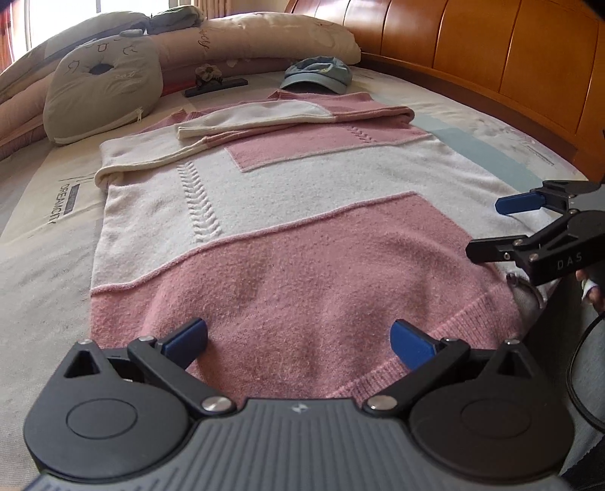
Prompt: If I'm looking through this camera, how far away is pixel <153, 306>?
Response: around 0.162 m

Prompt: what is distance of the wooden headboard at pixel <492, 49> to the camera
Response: around 0.501 m

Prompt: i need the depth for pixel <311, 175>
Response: around 0.270 m

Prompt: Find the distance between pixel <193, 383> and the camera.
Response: around 0.070 m

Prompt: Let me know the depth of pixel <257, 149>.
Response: around 0.311 m

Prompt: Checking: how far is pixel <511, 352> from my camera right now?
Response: around 0.074 m

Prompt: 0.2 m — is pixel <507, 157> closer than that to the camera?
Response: no

